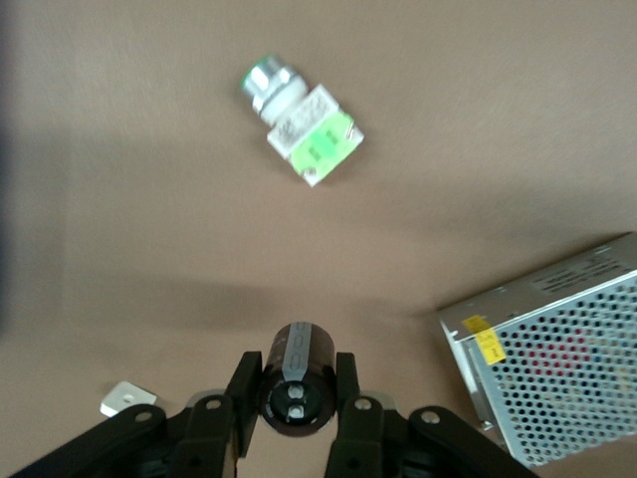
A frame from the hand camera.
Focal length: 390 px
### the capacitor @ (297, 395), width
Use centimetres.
2.6 centimetres

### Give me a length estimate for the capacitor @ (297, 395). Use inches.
1.7 inches

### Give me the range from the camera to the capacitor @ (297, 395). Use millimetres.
133 millimetres

